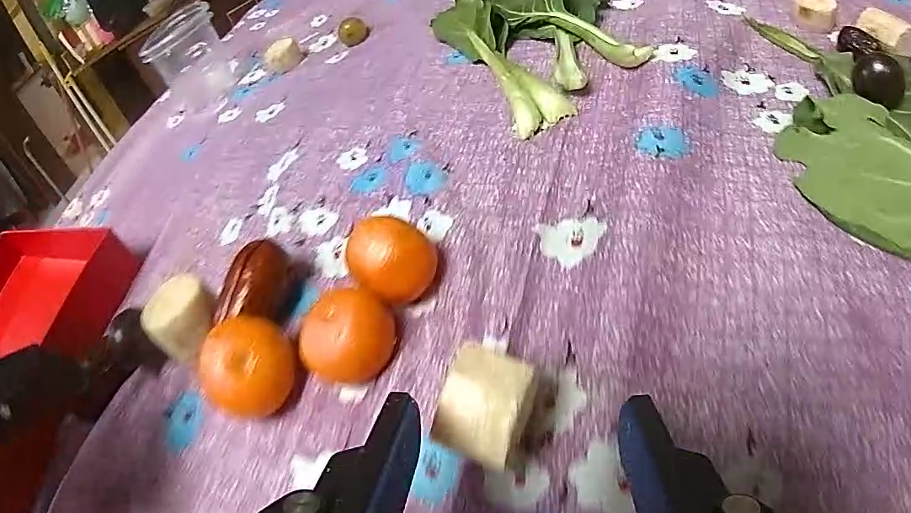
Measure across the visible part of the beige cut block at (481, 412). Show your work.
True size ~ 2.8 cm
Edge pixels: (465, 456), (503, 354)
Size in pixels = sqrt((503 - 465)**2 + (456 - 354)**2) = 109 px
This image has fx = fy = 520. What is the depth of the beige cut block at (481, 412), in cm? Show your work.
Depth = focal length * true size / size in pixels = 520 * 2.8 / 109 = 13.4 cm
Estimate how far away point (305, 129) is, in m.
0.300
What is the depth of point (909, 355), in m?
0.129
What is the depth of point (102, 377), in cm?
18.2
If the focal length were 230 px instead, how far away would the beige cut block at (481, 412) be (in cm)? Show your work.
Depth = focal length * true size / size in pixels = 230 * 2.8 / 109 = 5.9 cm
